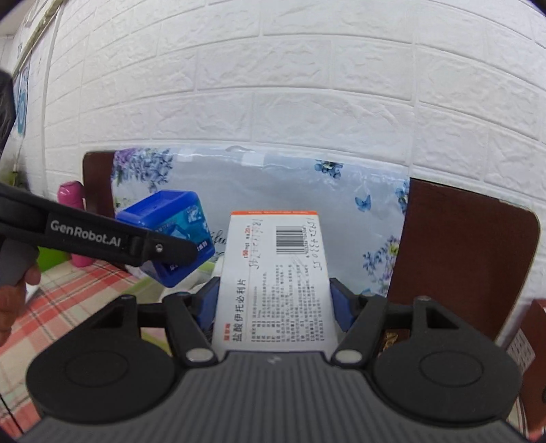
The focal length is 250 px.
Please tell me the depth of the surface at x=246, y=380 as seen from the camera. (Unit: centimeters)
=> 5 centimeters
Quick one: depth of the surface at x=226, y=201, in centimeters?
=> 33 centimeters
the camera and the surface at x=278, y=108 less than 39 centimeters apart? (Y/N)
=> Y
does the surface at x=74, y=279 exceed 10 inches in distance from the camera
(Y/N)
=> Y
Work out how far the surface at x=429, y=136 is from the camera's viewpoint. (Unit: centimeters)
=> 24 centimeters
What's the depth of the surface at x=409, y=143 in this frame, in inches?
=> 10 inches
